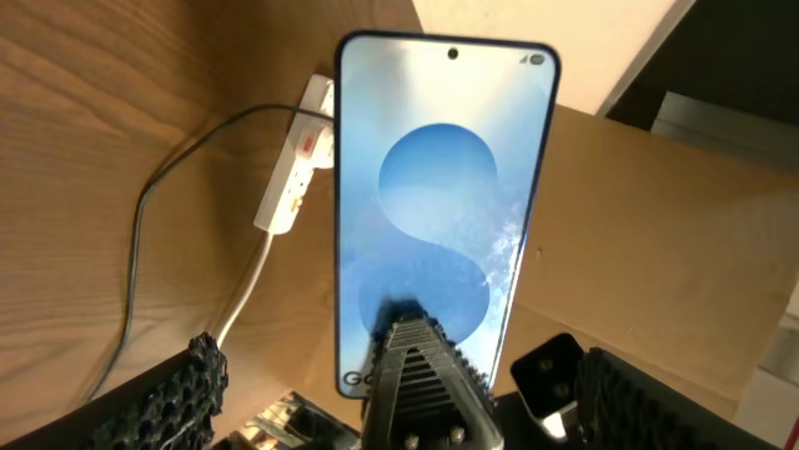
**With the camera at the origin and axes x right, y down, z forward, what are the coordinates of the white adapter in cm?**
(-11.5, -8.5, 48.7)

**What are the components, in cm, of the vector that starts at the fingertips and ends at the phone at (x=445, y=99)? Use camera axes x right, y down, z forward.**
(1.5, -7.5, 3.9)

